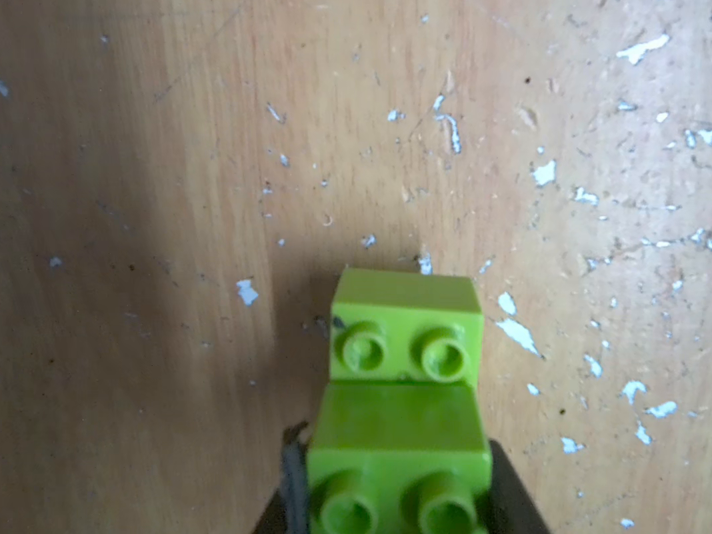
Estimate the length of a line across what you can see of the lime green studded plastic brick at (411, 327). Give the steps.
Actual size: about 3.0 cm
Opposite edges: (332, 323), (482, 331)
Size in the image = sqrt((482 - 332)^2 + (331 - 323)^2) = 150 px
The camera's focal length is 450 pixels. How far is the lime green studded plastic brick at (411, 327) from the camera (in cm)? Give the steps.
Depth = focal length * actual size / size in the image = 450 * 3.0 / 150 = 9.0 cm
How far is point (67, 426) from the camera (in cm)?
14.3
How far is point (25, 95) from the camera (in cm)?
11.9
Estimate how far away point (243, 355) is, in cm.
13.6
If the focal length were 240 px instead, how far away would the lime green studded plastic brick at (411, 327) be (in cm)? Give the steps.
Depth = focal length * actual size / size in the image = 240 * 3.0 / 150 = 4.8 cm
